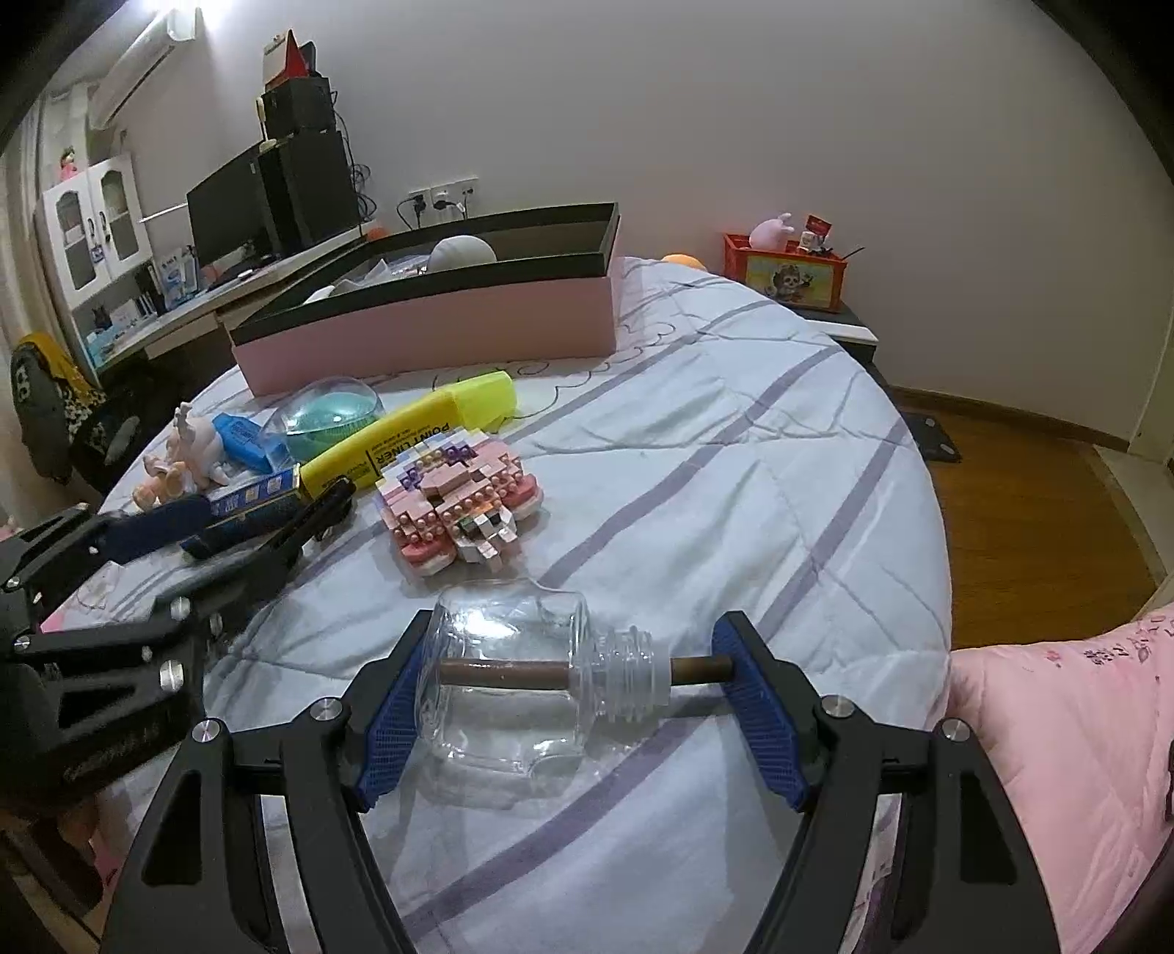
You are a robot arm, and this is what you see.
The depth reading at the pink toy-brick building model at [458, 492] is 13.9 cm.
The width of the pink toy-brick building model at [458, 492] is 4.8 cm.
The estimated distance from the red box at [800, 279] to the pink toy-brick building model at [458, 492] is 122.6 cm.
